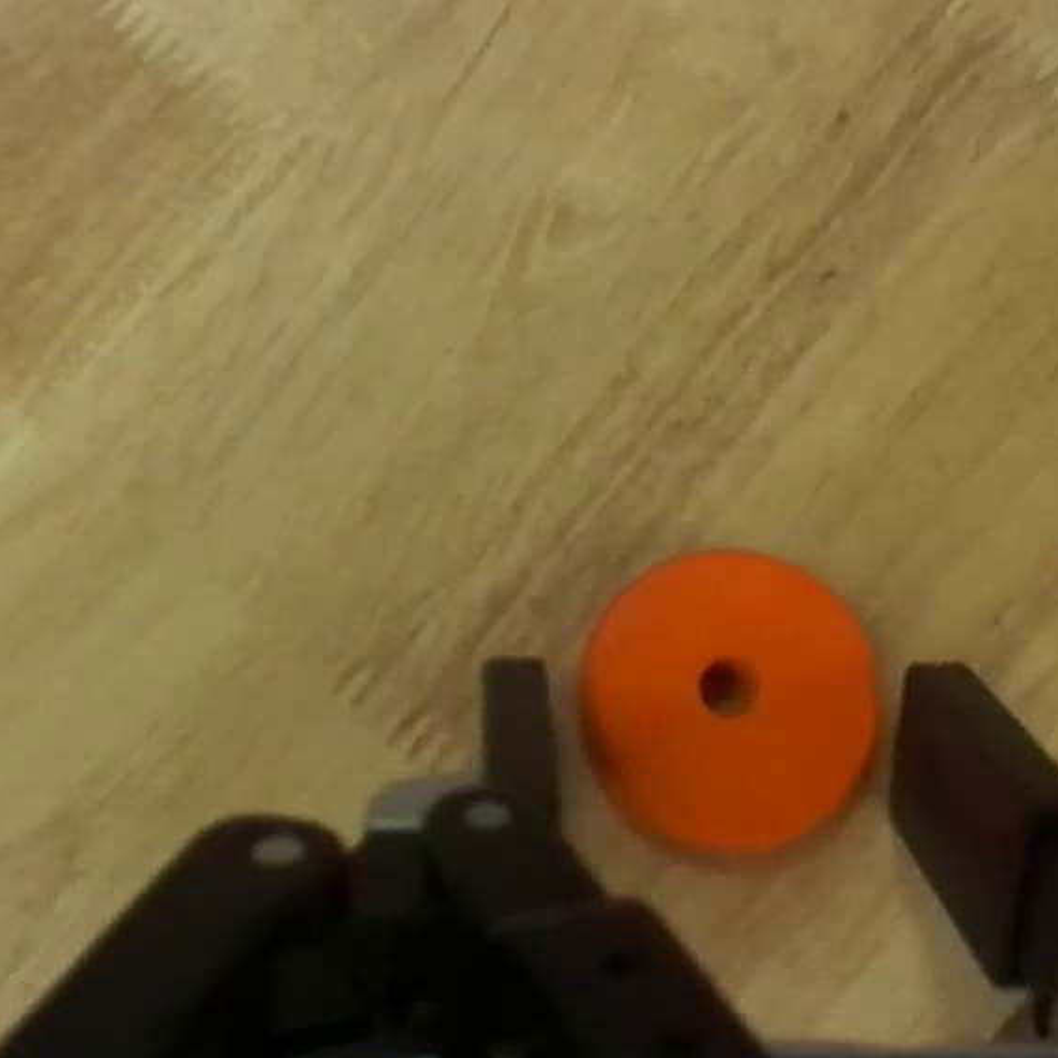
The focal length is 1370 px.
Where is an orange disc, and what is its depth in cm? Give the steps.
Position in the image: (724, 661)
Opposite edges: (728, 551), (728, 853)
Size in pixels = 853 - 551 = 302 px
Physical size ≈ 3.7 cm
Depth = focal length * physical size / size in pixels = 1370 * 3.7 / 302 = 16.8 cm
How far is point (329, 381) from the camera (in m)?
0.186
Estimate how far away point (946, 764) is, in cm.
15.2
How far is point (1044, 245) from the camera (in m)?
0.191
